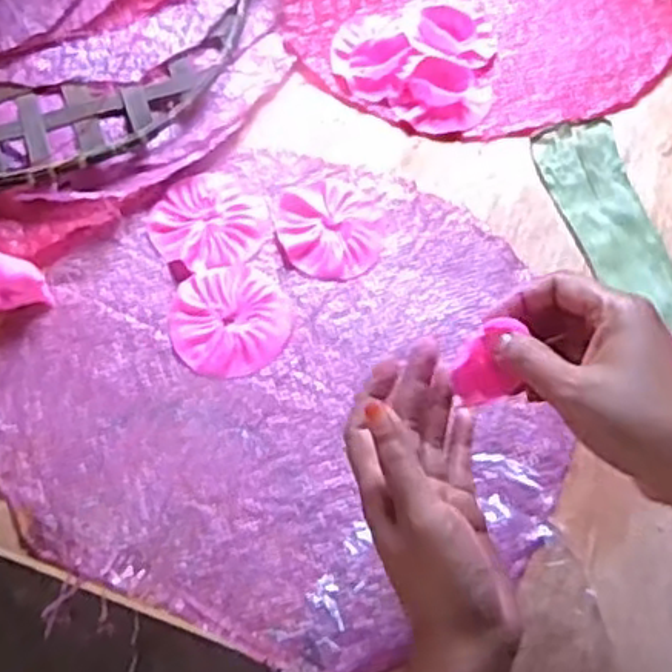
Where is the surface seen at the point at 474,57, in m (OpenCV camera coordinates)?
(0.105, -0.212, 0.686)

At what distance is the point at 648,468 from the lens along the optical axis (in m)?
0.40

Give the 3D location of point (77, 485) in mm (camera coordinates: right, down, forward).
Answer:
(-155, 89, 552)

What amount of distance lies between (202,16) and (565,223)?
31.4cm

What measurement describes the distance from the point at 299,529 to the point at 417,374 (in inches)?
5.03

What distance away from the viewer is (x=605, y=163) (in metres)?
0.65

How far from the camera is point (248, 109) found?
2.180 feet

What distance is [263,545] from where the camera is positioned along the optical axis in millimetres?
539

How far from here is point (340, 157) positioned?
66.0 cm

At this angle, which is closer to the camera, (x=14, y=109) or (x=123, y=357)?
(x=123, y=357)

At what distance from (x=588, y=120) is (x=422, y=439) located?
1.040ft

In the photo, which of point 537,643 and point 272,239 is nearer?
point 537,643

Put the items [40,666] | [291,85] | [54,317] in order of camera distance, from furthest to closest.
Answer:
[40,666], [291,85], [54,317]

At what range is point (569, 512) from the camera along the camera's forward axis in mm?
550

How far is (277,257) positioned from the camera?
0.62 meters

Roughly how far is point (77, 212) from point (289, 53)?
0.673 feet

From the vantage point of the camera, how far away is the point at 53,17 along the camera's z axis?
0.67 metres

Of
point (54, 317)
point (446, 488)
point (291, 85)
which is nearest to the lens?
point (446, 488)

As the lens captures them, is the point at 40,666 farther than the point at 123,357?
Yes

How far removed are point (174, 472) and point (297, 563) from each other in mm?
92

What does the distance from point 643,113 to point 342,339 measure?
0.975ft

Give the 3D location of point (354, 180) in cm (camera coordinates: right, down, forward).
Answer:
(1.3, -11.1, 64.6)

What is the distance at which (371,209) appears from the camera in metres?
0.64
